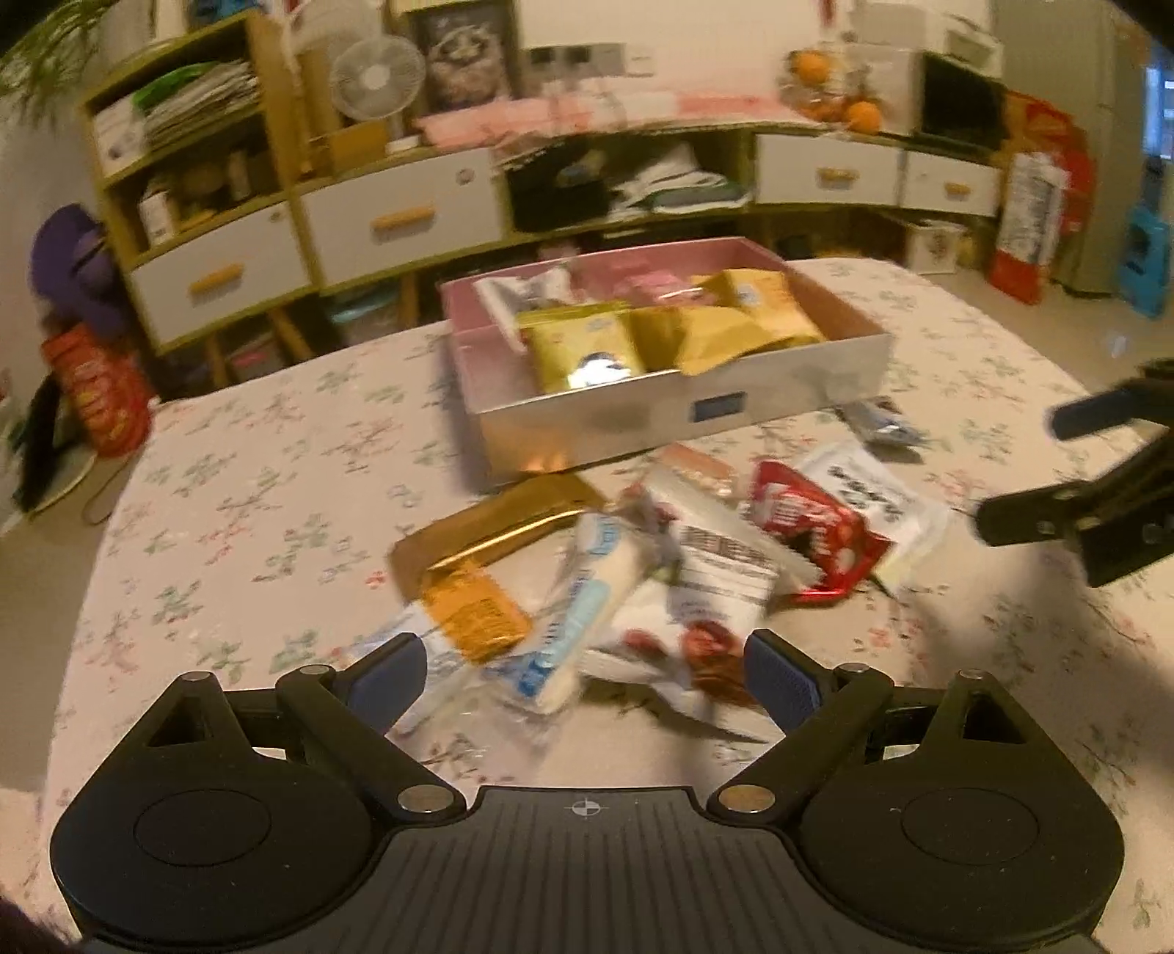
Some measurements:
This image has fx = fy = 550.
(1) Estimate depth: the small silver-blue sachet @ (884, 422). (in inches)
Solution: 10.7 inches.
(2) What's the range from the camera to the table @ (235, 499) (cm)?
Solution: 29.9 centimetres.
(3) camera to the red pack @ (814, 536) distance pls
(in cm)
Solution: 20.2 centimetres.
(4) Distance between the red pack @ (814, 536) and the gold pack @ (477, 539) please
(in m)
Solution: 0.146 metres.
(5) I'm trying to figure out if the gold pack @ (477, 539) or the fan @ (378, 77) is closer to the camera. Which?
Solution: The gold pack.
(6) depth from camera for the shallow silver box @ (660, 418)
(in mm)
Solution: 278 millimetres.
